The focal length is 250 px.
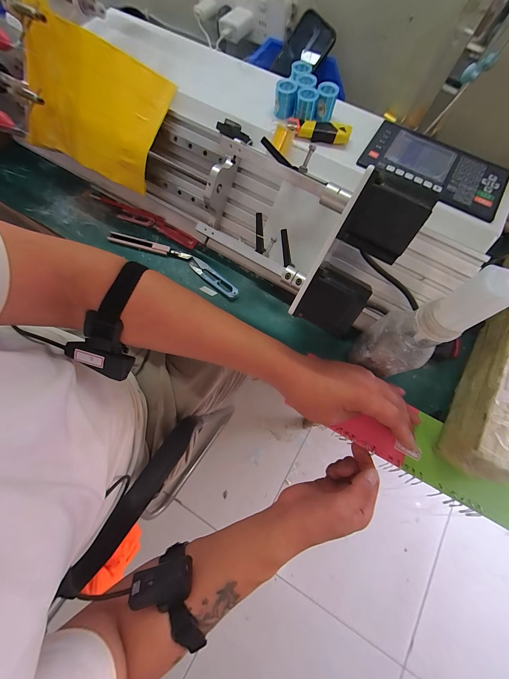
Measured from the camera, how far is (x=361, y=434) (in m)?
0.327

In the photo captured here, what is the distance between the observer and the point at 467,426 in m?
0.296

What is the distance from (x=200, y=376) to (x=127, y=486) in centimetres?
20.9

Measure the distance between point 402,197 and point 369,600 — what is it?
3.789 ft

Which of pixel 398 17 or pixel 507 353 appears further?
pixel 398 17

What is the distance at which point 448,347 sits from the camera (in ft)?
1.152

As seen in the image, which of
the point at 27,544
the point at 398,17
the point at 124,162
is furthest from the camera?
the point at 398,17

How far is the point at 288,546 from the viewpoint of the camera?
290mm

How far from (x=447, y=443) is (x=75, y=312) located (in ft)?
1.458

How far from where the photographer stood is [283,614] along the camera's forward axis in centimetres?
79.5

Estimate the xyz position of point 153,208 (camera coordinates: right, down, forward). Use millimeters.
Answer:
(-169, -219, 423)

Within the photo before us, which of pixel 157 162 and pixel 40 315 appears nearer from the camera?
pixel 40 315

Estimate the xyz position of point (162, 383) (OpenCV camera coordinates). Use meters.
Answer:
(-0.173, 0.083, 0.478)

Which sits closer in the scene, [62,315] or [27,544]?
[27,544]

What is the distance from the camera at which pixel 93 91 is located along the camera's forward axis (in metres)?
0.344

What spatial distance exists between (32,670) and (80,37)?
65.2cm

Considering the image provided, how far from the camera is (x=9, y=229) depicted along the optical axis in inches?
8.95

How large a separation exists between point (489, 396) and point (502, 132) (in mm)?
542

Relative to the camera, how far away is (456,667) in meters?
0.762

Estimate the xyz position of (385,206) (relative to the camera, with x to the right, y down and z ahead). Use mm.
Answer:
(102, -104, 198)

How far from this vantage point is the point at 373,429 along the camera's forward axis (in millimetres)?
330

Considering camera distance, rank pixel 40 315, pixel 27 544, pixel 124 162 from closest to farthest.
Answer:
pixel 27 544 < pixel 40 315 < pixel 124 162

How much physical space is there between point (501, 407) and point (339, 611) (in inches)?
36.96
